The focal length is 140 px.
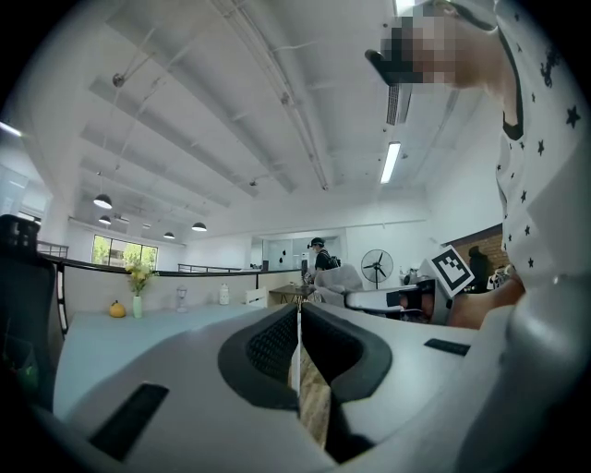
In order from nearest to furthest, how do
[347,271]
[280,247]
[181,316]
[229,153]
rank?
[347,271]
[181,316]
[229,153]
[280,247]

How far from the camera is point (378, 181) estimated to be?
3.631 meters

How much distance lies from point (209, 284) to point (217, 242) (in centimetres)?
481.9

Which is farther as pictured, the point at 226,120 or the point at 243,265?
the point at 243,265

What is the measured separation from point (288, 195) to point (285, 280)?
305.4 centimetres

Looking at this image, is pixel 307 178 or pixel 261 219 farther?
pixel 261 219

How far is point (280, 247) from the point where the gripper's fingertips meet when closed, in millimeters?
5611

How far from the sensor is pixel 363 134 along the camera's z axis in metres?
2.223

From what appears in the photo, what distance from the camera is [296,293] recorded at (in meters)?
1.799

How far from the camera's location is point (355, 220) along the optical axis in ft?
12.161

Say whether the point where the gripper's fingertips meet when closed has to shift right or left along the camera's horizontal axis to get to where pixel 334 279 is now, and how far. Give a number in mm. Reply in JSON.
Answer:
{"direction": "right", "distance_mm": 52}

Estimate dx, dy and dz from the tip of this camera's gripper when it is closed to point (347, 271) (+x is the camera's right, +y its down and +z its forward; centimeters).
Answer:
(7.6, 0.7, 10.8)

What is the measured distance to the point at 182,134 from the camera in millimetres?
2148

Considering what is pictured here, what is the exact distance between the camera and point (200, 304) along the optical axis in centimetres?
95.2

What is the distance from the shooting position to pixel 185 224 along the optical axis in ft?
19.033

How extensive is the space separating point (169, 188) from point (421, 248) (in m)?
7.756

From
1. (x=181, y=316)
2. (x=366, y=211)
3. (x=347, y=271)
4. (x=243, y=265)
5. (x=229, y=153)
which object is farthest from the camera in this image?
(x=243, y=265)

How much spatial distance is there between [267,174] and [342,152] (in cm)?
191.8

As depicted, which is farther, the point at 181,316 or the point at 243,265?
the point at 243,265

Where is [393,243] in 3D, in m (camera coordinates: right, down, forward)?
(2.563, 0.239, 3.248)

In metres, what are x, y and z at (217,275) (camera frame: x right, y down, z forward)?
(-0.739, 0.388, 1.176)

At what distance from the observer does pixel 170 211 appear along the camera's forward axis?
4.432 meters

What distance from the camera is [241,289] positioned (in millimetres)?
1436

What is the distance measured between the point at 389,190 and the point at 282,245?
426.2cm

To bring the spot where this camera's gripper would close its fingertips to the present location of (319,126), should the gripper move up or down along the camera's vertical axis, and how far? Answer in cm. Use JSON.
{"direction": "up", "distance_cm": 203.9}

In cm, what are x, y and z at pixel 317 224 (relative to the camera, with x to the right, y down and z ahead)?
(61.0, -30.7, 409.0)

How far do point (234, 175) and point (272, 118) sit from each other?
2.321 meters
